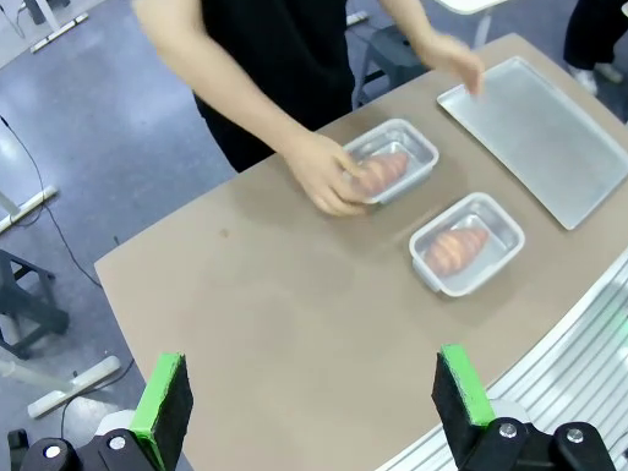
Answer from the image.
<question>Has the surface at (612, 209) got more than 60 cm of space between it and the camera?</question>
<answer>yes</answer>
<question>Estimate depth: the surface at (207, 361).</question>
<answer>roughly 71.4 cm</answer>
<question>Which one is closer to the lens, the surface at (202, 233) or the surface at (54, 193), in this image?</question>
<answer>the surface at (202, 233)</answer>
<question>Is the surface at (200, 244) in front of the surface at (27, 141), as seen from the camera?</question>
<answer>yes</answer>
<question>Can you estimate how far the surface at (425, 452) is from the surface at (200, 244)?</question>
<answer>roughly 57.6 cm</answer>
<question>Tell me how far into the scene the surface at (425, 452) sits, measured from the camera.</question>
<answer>roughly 74.5 cm</answer>
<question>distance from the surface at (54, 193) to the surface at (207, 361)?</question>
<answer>roughly 178.3 cm</answer>
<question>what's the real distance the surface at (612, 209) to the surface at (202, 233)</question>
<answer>roughly 84.7 cm</answer>
